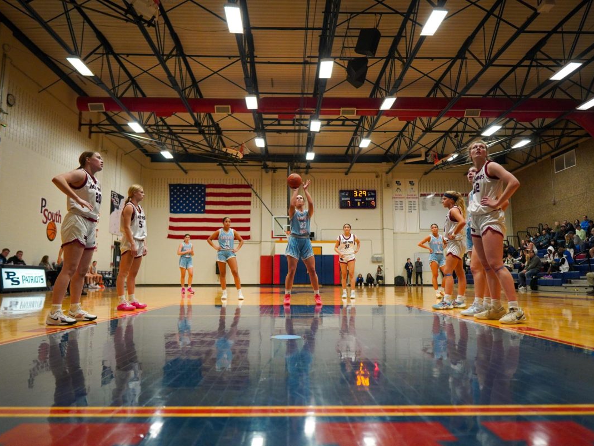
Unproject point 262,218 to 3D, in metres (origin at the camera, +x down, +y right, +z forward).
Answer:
(-0.25, -2.04, 23.31)

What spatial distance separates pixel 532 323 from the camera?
440 cm

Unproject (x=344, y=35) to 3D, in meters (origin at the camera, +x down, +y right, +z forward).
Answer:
(-5.84, 1.48, 12.28)

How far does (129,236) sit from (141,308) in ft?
3.90

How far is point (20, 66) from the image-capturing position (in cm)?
1253

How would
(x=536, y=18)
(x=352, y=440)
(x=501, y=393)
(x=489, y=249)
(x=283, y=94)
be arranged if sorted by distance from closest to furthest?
(x=352, y=440), (x=501, y=393), (x=489, y=249), (x=536, y=18), (x=283, y=94)

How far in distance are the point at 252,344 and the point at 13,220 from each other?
12.6m

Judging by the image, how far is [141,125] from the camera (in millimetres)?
15311

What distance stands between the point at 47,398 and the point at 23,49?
14.8m

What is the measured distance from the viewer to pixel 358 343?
3.07 meters

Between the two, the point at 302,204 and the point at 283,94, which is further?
the point at 283,94

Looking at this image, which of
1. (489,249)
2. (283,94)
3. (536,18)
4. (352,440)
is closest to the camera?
(352,440)

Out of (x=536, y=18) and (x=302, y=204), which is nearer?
(x=302, y=204)

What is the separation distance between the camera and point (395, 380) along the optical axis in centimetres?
197

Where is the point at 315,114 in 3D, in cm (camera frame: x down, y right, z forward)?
(-404, 69, 1470)

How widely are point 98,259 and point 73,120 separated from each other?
605 cm

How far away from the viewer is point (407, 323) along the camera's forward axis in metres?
4.37

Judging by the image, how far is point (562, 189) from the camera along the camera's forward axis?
19.0 m

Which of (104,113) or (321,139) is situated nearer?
(104,113)

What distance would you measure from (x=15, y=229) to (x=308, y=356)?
13295 mm

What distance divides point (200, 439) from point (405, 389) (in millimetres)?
982

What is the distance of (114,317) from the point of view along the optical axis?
4.92 metres

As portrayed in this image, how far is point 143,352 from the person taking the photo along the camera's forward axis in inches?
105
